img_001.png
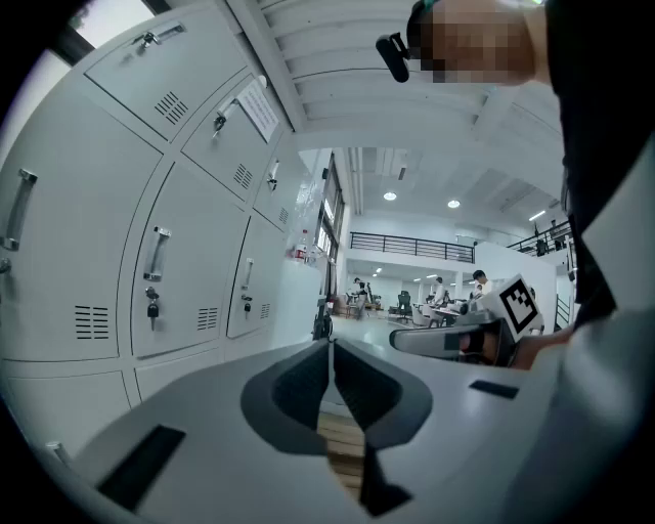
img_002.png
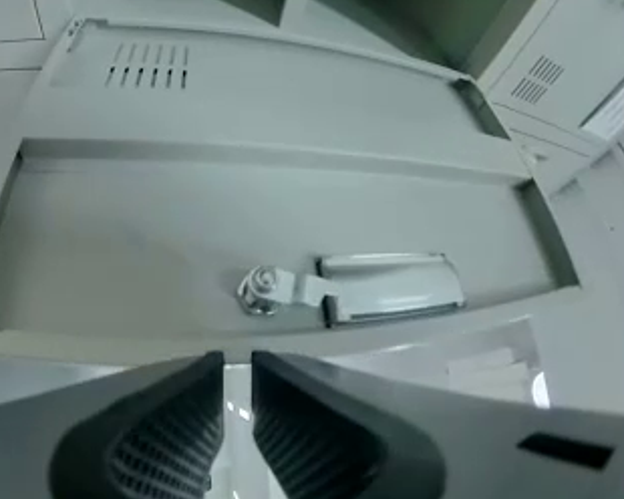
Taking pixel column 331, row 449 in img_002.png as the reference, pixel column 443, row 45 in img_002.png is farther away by 11.0 inches.
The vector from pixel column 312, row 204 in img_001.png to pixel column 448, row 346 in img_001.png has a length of 45.4 inches.
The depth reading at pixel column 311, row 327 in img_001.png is 44.3 inches.
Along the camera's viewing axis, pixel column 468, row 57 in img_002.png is 12.6 inches out.
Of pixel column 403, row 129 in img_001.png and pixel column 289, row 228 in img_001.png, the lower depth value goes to pixel column 289, row 228 in img_001.png.
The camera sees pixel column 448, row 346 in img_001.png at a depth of 5.2 inches.
